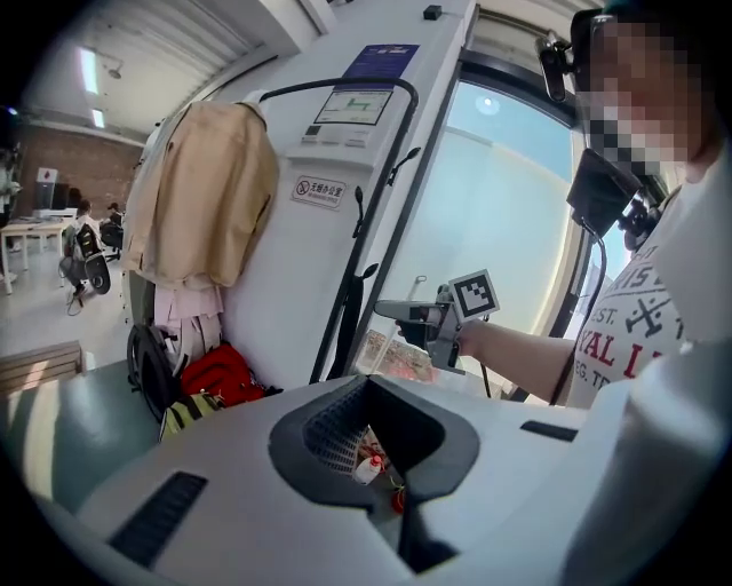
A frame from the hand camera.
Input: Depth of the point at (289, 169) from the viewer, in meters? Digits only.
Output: 0.672
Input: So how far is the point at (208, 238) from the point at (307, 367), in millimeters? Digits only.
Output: 693
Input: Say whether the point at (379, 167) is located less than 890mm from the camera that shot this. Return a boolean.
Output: True
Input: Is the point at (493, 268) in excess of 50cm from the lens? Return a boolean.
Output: True
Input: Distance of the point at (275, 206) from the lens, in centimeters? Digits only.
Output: 70.4
